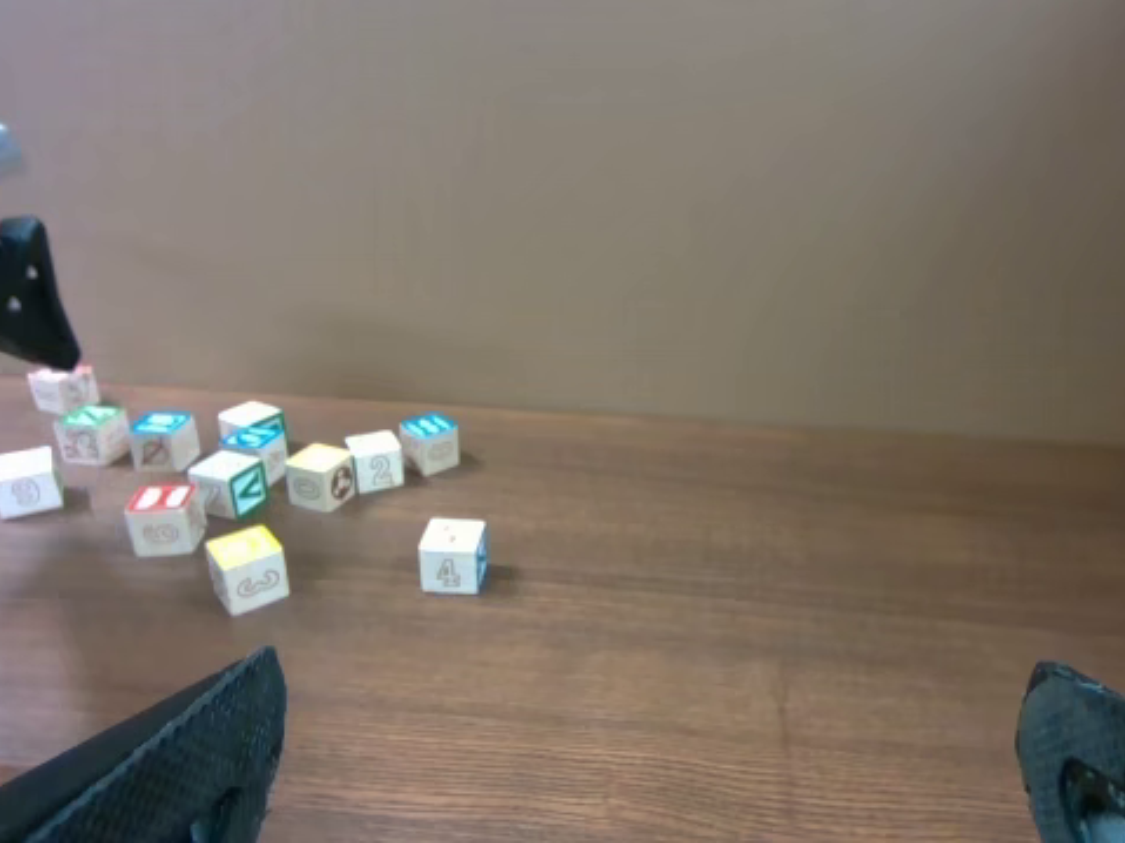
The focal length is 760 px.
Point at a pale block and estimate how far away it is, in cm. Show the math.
Position in the image: (27, 487)
Edges: (17, 450), (30, 512)
Apparent size = √((30 − 17)² + (512 − 450)²) = 63 px
Actual size ≈ 3.8 cm
Depth = focal length × actual size ÷ apparent size = 760 × 3.8 ÷ 63 = 45.8 cm
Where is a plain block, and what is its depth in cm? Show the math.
Position in the image: (374, 447)
Edges: (372, 432), (381, 490)
Apparent size = √((381 − 372)² + (490 − 432)²) = 59 px
Actual size ≈ 3.9 cm
Depth = focal length × actual size ÷ apparent size = 760 × 3.9 ÷ 59 = 50.2 cm
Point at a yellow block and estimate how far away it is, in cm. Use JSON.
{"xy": [250, 545], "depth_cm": 38.7}
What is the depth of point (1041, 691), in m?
0.090
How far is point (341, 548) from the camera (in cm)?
44.0
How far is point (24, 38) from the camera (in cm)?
52.8
